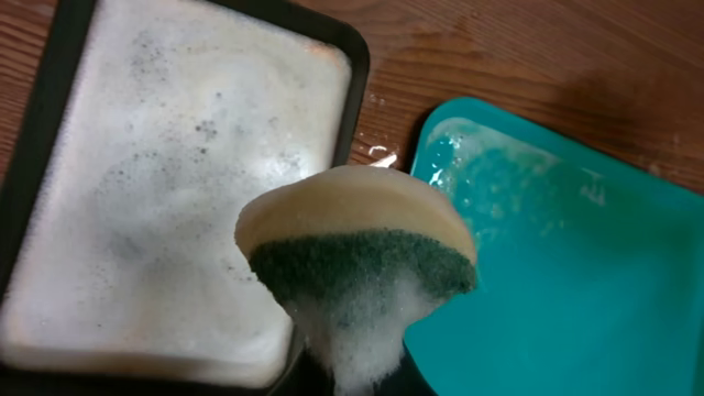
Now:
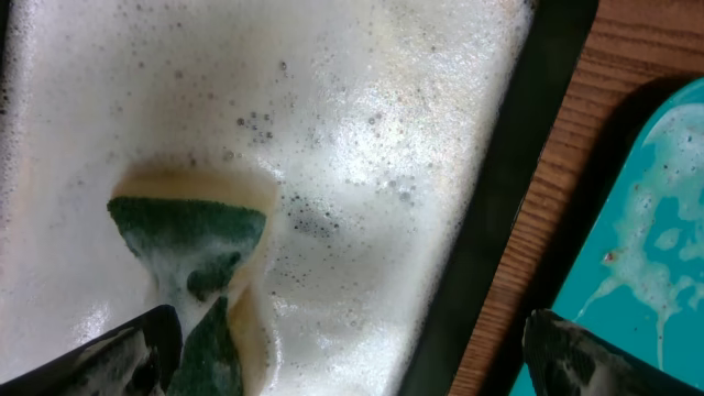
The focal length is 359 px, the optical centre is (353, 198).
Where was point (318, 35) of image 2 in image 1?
[239, 79]
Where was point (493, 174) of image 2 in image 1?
[339, 149]
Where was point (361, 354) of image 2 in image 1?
hidden
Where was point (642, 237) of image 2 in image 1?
[448, 196]
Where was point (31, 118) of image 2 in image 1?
[75, 119]
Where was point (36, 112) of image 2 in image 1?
[79, 116]
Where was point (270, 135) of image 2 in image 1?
[212, 130]
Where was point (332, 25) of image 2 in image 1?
[246, 74]
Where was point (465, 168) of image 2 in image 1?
[326, 149]
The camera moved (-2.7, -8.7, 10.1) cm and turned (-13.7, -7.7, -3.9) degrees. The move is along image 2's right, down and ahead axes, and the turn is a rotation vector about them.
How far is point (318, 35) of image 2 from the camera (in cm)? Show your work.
Match in image 1: (239, 79)
Lens distortion: small
Corrected for the turn = (239, 79) rotated by (13.7, 7.7, 3.9) degrees = (292, -27)
Shift in y = -27 - 35 = -62 px
Pixels from centre = -27 - 198 = -225 px
Depth = (focal length * move down - pixels from centre * move ahead) / shift = (359 * (-8.7) - (-225) * 10.1) / (-62) = (-3123.3 - (-2272.5)) / (-62) = -850.8 / (-62) = 13.7 cm
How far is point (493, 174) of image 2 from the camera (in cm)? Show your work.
Match in image 1: (339, 149)
Lens distortion: small
Corrected for the turn = (339, 149) rotated by (13.7, 7.7, 3.9) degrees = (395, 57)
Shift in y = 57 - 174 = -117 px
Pixels from centre = 57 - 198 = -141 px
Depth = (focal length * move down - pixels from centre * move ahead) / shift = (359 * (-8.7) - (-141) * 10.1) / (-117) = (-3123.3 - (-1424.1)) / (-117) = -1699.2 / (-117) = 14.5 cm
